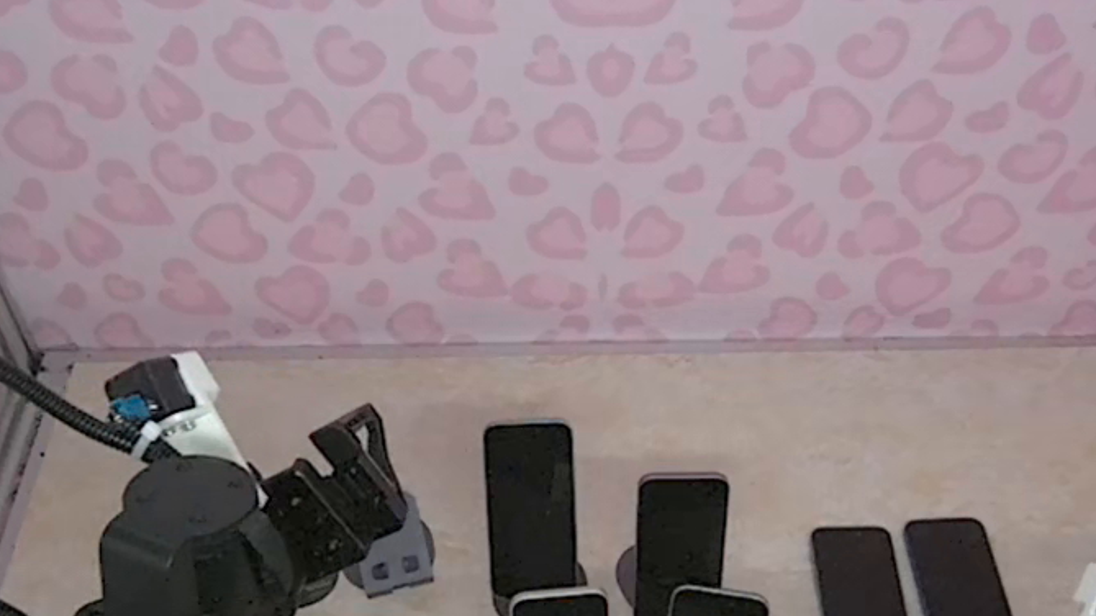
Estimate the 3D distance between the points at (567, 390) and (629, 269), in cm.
13.2
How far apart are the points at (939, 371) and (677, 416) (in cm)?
27.1
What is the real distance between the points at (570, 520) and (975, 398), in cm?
47.9
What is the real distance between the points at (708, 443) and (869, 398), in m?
0.172
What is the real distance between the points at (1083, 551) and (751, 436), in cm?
30.9
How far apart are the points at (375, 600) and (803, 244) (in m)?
0.532
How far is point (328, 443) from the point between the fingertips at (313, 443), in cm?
9.6
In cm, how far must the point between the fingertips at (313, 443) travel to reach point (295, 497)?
10.8
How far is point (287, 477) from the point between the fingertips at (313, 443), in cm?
11.2
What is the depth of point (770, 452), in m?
1.157
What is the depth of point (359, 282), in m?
1.196
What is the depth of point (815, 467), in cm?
114.0
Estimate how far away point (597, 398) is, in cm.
119.8
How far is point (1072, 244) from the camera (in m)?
1.176
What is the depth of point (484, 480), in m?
0.964
